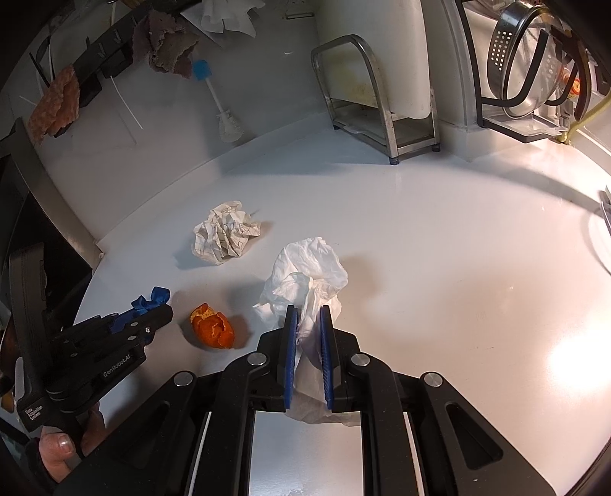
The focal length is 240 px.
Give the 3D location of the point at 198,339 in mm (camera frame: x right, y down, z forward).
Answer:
(-93, 69, 179)

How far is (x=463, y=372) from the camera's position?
10.1 cm

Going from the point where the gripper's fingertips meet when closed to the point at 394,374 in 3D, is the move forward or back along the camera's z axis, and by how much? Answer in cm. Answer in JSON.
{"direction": "back", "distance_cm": 6.1}

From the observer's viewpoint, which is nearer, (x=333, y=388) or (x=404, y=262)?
(x=333, y=388)

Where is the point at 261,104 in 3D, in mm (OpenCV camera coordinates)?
(-84, -290, 363)

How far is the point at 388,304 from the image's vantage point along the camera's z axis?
148mm

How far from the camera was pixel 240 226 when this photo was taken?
0.22m

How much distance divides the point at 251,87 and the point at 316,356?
0.44 metres

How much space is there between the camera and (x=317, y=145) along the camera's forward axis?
1.231 ft

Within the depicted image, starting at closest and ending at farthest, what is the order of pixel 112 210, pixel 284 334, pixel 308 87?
pixel 284 334
pixel 308 87
pixel 112 210

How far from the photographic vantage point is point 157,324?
169 mm

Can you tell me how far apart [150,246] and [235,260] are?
0.23 meters

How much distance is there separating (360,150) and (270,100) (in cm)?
20.6

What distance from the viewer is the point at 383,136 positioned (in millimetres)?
272

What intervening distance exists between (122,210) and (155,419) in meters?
0.56

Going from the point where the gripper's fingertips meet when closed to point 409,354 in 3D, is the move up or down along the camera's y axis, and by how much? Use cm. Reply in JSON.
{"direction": "down", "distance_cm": 1.9}

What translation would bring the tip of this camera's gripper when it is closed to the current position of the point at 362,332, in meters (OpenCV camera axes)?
(0.035, 0.009, 0.013)

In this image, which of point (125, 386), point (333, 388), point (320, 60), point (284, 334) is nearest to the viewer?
point (333, 388)

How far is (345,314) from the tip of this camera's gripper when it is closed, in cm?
3.6

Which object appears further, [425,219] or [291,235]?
[291,235]

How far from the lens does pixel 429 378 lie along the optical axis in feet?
0.20

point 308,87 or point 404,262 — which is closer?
point 404,262

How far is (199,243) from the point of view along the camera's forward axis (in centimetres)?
21.9

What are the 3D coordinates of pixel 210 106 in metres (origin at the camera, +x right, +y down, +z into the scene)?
(-0.178, -0.286, 0.342)

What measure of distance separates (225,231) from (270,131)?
0.955 feet

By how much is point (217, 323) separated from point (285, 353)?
3.80 inches

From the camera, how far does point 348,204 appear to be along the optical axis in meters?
0.23
